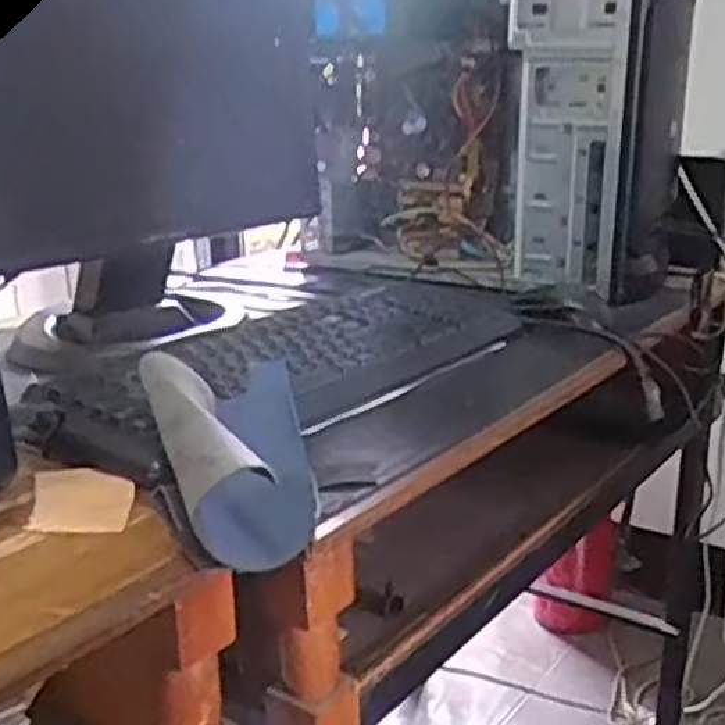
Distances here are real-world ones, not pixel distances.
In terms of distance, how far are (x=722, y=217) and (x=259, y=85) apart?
0.547 m

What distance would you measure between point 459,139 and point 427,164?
5.8cm

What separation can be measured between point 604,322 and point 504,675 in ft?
3.057

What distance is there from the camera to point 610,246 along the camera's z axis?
1.034 meters

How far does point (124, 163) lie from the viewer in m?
1.222

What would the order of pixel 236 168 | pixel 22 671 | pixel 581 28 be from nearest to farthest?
pixel 22 671, pixel 581 28, pixel 236 168

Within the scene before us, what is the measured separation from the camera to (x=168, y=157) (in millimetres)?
1189

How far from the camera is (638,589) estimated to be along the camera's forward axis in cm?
187.4

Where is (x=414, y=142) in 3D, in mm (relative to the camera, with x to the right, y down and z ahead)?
(66, -273, 1238)

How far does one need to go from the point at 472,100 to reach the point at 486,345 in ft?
1.349

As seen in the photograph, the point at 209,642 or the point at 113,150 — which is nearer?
the point at 209,642

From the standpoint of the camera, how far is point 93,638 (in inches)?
18.30

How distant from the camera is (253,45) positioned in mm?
1030

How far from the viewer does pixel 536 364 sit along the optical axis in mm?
945

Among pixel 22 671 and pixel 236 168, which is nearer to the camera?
pixel 22 671

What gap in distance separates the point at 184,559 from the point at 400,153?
0.835 m

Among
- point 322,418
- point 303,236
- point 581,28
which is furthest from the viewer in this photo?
point 303,236

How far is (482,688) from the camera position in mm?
1636

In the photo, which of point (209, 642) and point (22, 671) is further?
point (209, 642)

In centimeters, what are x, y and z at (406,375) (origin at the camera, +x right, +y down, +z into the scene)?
(3.6, 1.1, 79.3)

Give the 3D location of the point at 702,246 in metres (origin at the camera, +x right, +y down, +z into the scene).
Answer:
(0.378, -0.129, 1.081)

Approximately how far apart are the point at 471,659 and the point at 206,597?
126.6 centimetres

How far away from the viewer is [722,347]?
1.174 m
